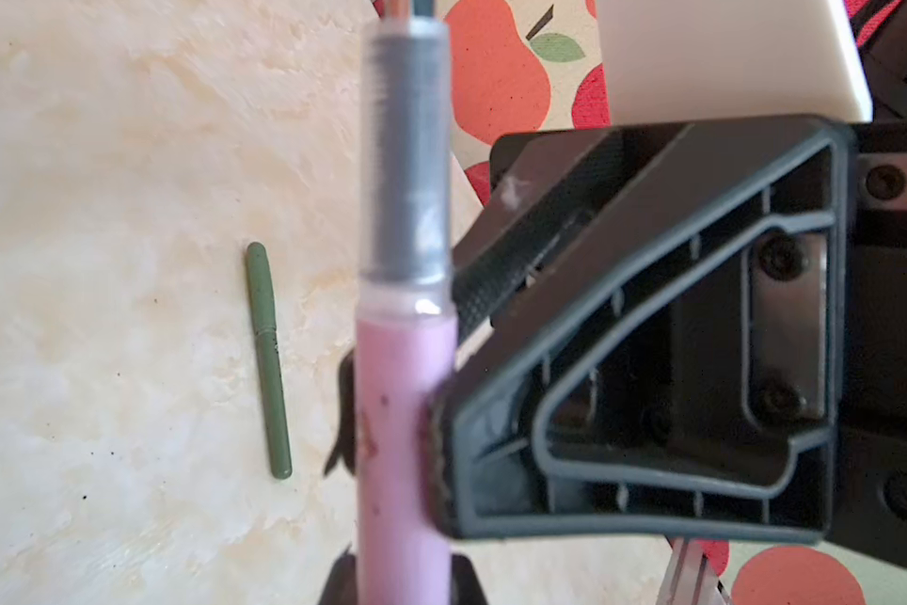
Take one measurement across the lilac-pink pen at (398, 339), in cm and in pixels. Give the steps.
Physical span ≈ 1.1 cm
Opposite edges: (356, 339), (455, 341)
Span in pixels = √((455 − 356)² + (341 − 339)²) = 99 px
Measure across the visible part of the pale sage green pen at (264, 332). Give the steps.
Physical span ≈ 13.9 cm
Opposite edges: (255, 241), (280, 479)
Span in pixels = √((280 − 255)² + (479 − 241)²) = 239 px
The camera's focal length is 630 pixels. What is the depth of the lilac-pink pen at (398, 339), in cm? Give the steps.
Distance = focal length × physical span ÷ span in pixels = 630 × 1.1 ÷ 99 = 7.0 cm
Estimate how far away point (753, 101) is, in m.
0.12
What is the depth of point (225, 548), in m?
0.31
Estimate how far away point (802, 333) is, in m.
0.10
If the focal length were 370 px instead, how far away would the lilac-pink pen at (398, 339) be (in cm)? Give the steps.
Distance = focal length × physical span ÷ span in pixels = 370 × 1.1 ÷ 99 = 4.1 cm
